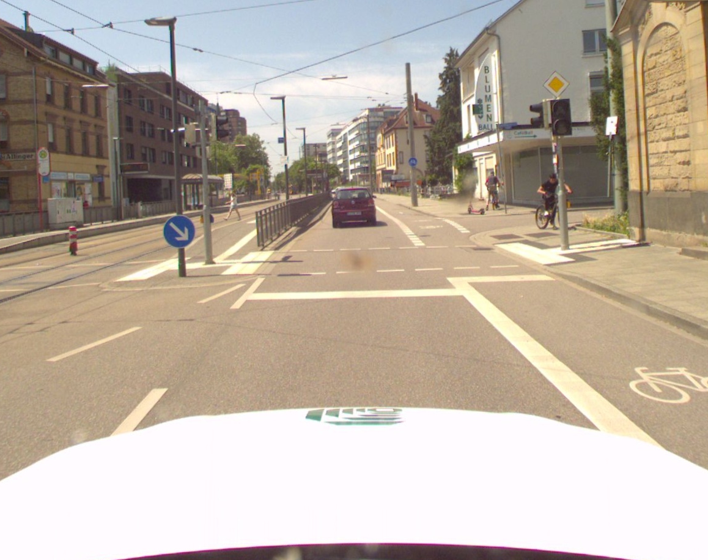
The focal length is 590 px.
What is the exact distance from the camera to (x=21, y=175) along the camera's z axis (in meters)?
43.5

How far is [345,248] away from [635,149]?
6897 millimetres

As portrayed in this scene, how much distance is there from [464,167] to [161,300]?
35729 mm

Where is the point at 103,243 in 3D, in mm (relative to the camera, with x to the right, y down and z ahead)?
(-9262, -1366, 21826)

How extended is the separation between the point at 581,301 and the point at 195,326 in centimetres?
476

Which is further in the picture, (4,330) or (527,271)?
(527,271)

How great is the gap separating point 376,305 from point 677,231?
21.4 ft

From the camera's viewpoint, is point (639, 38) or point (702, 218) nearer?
point (702, 218)

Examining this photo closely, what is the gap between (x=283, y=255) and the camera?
1354cm

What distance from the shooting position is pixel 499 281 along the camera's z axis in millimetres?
9365

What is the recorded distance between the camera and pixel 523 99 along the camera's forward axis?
32.4 metres

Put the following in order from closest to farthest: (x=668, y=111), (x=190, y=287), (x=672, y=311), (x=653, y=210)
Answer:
(x=672, y=311) → (x=190, y=287) → (x=668, y=111) → (x=653, y=210)

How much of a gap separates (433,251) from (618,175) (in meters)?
5.40

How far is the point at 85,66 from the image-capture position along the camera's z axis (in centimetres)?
5174

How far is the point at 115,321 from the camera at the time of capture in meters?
7.33

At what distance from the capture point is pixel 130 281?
1061 centimetres

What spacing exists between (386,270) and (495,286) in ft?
8.22

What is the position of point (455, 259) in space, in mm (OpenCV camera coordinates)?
(2029, -442, 12062)

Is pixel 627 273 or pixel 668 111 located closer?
pixel 627 273

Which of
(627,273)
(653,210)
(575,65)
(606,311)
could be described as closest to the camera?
(606,311)

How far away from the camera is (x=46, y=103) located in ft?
147

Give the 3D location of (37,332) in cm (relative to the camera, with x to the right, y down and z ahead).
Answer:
(-368, 57, 701)

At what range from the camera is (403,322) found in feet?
22.3
